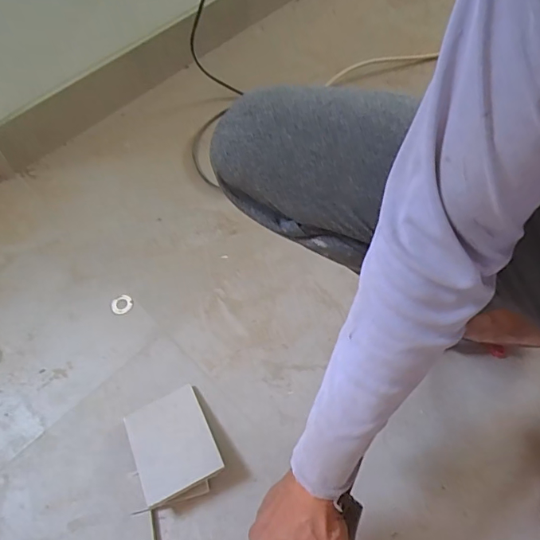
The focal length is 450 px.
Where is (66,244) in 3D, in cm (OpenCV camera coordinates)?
(-31.7, -3.9, 69.6)

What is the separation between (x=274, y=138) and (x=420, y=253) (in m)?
0.15

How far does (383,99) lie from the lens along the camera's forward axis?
381mm

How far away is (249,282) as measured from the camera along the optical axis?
67.0 centimetres

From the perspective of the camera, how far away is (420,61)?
902 millimetres

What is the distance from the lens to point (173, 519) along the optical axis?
0.52 meters

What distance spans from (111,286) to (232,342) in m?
0.20

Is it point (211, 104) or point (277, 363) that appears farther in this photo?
point (211, 104)

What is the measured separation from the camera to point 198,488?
52.7 cm

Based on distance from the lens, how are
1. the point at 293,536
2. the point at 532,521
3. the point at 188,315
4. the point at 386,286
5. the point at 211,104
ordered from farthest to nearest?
the point at 211,104, the point at 188,315, the point at 532,521, the point at 293,536, the point at 386,286

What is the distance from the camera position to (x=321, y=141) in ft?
1.21

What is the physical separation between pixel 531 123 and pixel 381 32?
0.93m

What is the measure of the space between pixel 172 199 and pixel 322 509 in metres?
0.52

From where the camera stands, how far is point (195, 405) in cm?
57.7

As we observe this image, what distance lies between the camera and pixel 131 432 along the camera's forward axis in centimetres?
55.7

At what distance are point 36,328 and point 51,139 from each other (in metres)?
0.33

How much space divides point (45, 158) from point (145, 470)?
54.1 centimetres

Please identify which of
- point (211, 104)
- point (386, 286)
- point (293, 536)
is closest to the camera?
point (386, 286)

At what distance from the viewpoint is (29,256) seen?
68.3 cm

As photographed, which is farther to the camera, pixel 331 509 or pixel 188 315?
pixel 188 315

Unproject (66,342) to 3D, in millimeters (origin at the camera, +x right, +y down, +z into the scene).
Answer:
(-283, 100, 623)

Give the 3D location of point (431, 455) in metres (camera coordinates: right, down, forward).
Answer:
(0.201, 0.231, 0.558)

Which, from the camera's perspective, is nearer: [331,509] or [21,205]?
[331,509]
